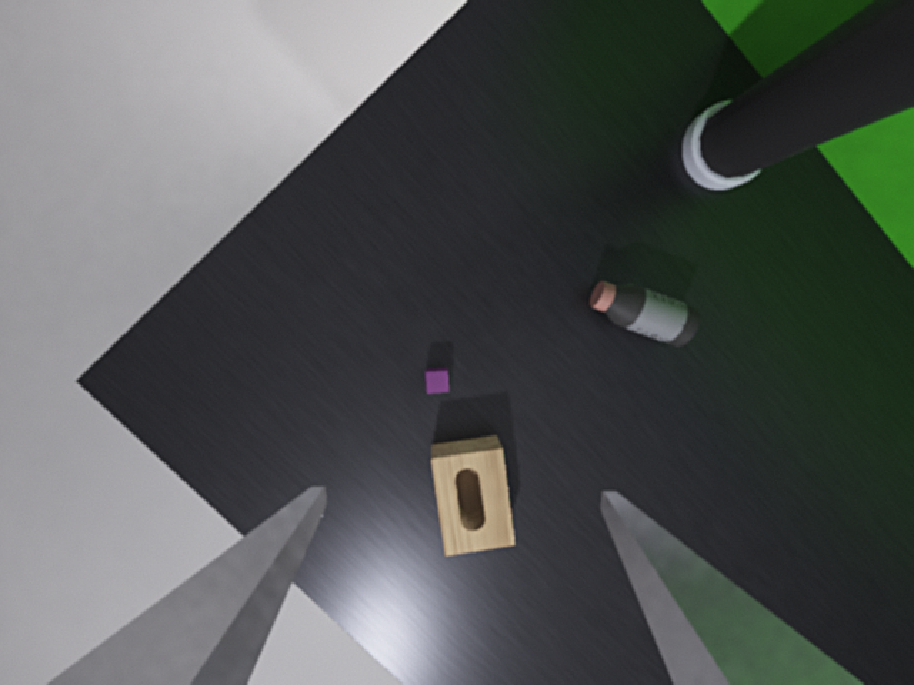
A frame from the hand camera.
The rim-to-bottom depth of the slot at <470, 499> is 1.6 in.
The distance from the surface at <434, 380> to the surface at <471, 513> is 6.6 in.
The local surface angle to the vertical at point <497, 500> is 90°.
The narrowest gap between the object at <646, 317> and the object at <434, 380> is 6.8 in.
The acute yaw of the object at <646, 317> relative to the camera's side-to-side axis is 20°.
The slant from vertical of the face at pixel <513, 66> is 90°.
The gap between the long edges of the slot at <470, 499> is 1.1 in.
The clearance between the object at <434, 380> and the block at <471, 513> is 2.5 in.
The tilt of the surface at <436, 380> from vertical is 90°.
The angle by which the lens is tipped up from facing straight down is 5°.
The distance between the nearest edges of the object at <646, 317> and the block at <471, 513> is 7.1 in.
